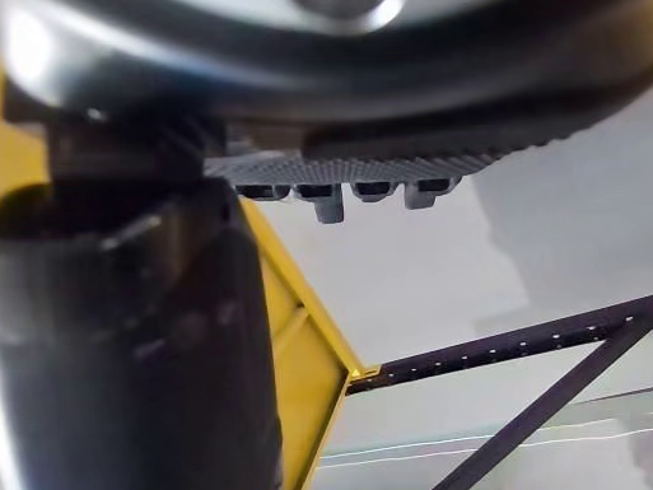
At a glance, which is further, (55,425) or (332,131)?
(332,131)

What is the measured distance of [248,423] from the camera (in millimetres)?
60

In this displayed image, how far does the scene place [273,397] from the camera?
69 mm

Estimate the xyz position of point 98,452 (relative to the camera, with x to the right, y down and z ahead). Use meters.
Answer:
(-0.028, 0.026, 0.045)

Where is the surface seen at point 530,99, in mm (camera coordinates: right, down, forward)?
(34, -24, 67)

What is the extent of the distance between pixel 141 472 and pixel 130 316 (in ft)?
0.068

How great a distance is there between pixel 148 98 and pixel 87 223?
0.075ft

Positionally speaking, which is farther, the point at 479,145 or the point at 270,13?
the point at 479,145

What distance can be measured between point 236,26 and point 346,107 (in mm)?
20

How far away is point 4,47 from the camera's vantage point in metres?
0.055

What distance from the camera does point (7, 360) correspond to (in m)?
0.044

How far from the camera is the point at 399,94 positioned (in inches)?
2.46

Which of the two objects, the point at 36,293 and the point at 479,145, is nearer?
the point at 36,293

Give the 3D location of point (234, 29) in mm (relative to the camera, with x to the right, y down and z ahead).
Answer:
(-13, -29, 55)

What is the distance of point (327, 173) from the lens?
0.086m

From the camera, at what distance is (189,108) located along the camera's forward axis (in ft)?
0.199

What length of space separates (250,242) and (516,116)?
50 mm

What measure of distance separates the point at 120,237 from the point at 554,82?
6.9 centimetres

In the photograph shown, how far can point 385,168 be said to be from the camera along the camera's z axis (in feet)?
0.273

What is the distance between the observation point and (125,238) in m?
0.046
